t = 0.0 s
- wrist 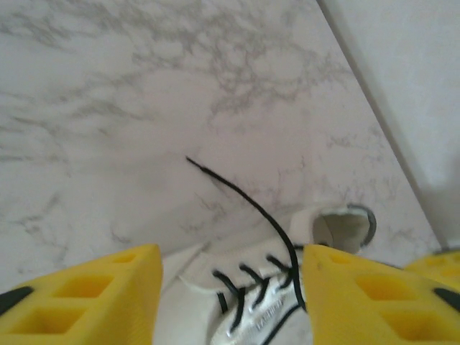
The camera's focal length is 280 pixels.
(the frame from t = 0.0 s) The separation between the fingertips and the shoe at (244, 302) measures 9.6 cm.
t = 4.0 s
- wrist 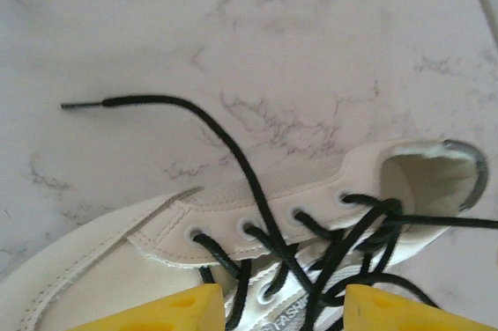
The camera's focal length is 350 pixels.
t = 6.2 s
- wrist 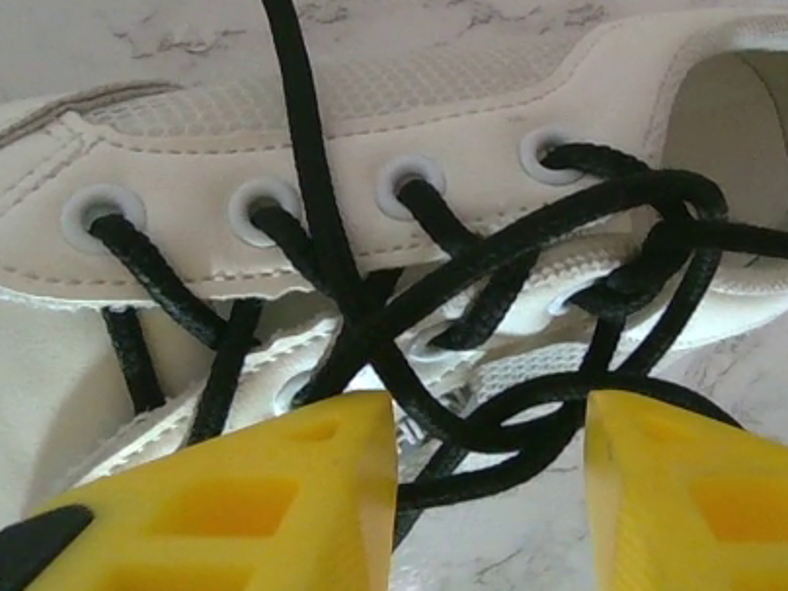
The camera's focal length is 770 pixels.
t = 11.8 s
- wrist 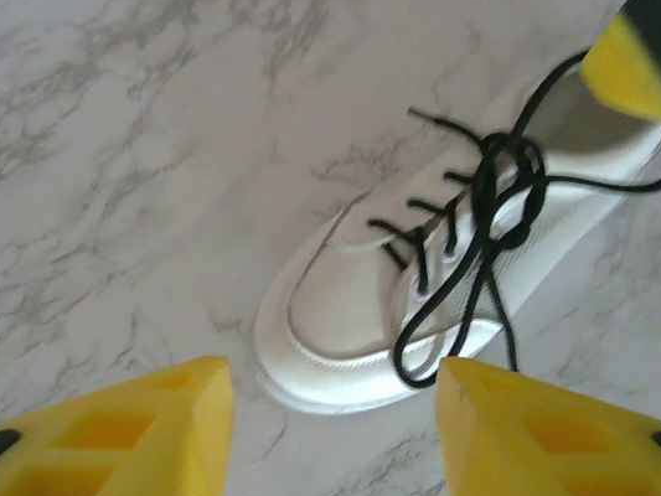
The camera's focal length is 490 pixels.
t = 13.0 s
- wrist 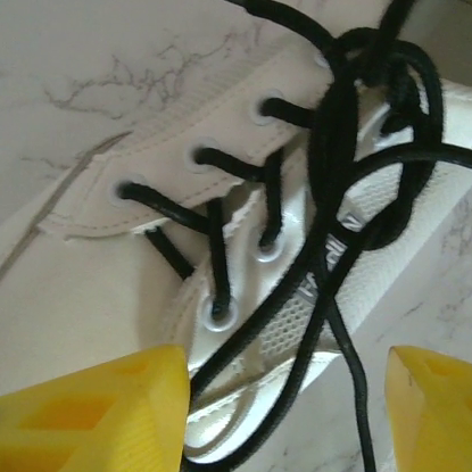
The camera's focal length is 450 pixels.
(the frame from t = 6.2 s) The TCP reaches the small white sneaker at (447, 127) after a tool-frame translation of 0.6 cm to the left, 3.0 cm up and 2.4 cm forward.
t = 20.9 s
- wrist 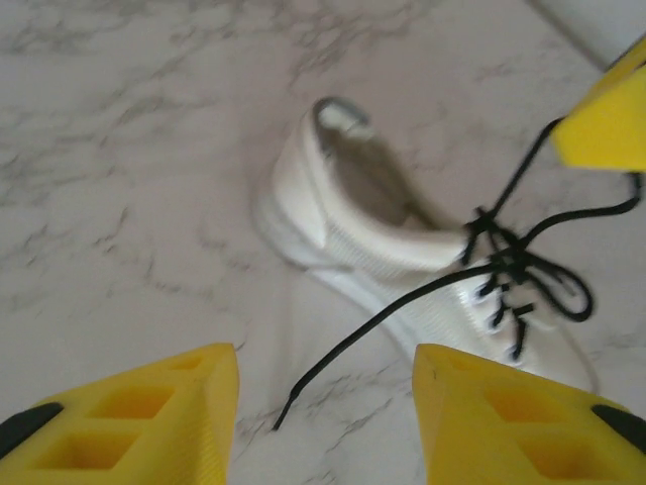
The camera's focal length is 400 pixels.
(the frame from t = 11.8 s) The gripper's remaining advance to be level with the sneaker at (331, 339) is 8.3 cm.
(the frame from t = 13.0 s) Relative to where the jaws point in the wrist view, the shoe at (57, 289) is 1.3 cm up.
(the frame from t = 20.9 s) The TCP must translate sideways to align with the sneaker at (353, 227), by 1.3 cm to the right.
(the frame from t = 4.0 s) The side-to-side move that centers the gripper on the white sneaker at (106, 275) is 5.7 cm to the left.
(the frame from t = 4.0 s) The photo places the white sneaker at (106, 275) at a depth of 10.9 cm.
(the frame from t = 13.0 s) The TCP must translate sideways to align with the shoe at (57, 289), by 5.1 cm to the left.
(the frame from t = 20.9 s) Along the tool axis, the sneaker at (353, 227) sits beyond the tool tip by 10.1 cm.
